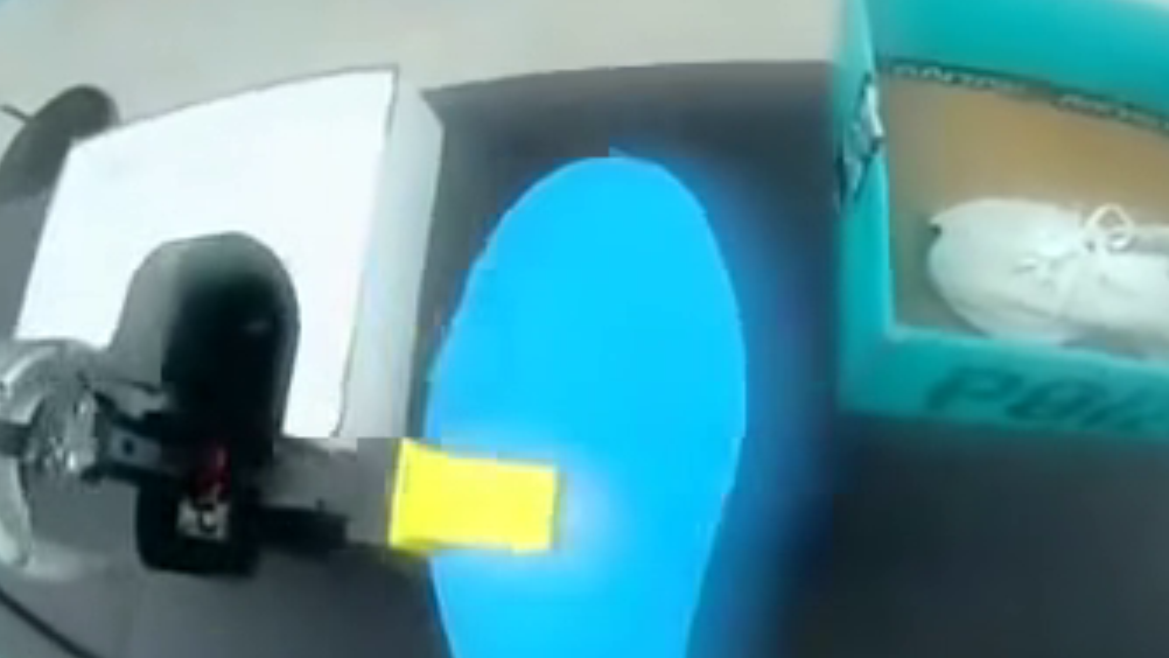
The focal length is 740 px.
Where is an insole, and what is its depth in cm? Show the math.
Location: (589, 358)
Endpoints: (439, 591), (698, 591)
Span in pixels = 698 − 439 = 259 px
Physical span ≈ 6.8 cm
Distance from the camera = focal length × physical span ÷ span in pixels = 740 × 6.8 ÷ 259 = 19.4 cm
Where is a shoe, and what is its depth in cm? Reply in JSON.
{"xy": [1034, 271], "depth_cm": 39.7}
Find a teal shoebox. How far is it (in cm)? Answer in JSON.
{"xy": [985, 78], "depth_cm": 48.0}
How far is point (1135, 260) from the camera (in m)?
0.37
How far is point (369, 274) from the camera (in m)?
0.47
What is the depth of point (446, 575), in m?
0.19
